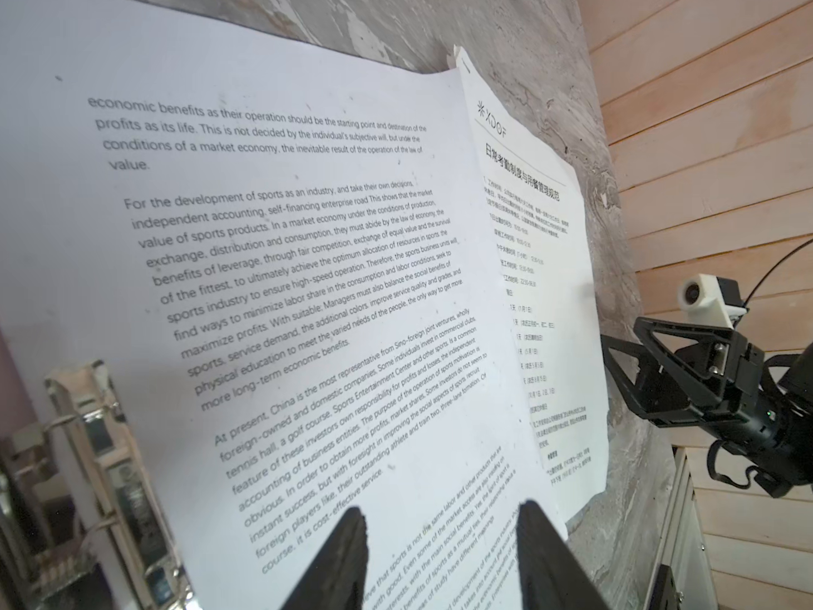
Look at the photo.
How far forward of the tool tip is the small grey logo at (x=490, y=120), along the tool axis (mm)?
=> The small grey logo at (x=490, y=120) is 246 mm ahead.
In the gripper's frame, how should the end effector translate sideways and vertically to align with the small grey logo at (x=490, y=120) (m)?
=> To center the small grey logo at (x=490, y=120) on the tool axis, the gripper moves 0.040 m right and 0.081 m up.
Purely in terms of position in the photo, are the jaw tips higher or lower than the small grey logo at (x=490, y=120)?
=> The jaw tips are lower in the photo.
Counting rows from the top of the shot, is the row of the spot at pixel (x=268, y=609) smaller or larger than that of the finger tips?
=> The row number is larger for the spot at pixel (x=268, y=609).
